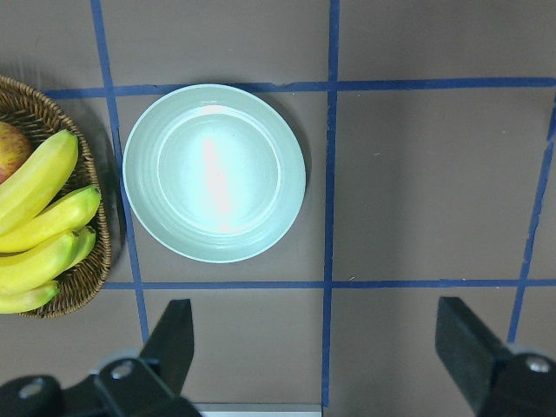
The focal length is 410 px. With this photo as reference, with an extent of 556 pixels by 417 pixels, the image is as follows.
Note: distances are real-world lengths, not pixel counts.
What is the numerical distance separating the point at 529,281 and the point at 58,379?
2.087ft

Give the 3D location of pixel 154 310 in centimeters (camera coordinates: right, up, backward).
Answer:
(-16.8, -13.3, -52.2)

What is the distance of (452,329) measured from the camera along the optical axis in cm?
13.1

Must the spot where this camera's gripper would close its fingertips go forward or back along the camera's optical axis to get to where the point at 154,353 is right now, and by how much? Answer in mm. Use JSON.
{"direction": "back", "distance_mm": 49}

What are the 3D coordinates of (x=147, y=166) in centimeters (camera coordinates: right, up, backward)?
(-15.0, 4.5, -44.4)

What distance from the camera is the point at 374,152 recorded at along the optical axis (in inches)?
17.68

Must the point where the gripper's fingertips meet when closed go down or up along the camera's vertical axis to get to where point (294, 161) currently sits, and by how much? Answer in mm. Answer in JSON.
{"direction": "up", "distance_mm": 88}

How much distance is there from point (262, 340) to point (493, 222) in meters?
0.32

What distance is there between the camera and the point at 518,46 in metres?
0.41

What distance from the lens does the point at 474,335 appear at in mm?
115

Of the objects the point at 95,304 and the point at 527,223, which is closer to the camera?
the point at 527,223

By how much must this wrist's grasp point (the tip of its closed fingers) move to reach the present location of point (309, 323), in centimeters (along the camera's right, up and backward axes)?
(2.0, -11.1, -36.4)

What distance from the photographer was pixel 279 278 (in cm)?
50.3

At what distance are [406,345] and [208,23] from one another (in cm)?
45.3

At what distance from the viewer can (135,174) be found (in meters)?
0.44

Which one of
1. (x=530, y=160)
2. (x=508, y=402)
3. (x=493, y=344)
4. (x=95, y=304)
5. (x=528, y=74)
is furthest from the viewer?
(x=95, y=304)

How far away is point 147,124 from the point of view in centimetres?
42.3

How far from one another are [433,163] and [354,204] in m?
0.10

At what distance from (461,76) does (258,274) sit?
318 mm

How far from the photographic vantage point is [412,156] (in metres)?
0.45

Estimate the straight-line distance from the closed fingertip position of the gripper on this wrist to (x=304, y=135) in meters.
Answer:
0.31

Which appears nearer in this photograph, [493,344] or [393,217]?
[493,344]

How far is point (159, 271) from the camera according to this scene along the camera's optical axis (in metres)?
0.50

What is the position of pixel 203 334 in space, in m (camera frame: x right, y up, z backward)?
(-0.106, -0.166, -0.533)

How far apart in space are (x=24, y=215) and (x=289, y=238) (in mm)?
276

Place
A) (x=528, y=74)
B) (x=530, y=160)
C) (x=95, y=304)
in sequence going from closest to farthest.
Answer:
1. (x=528, y=74)
2. (x=530, y=160)
3. (x=95, y=304)
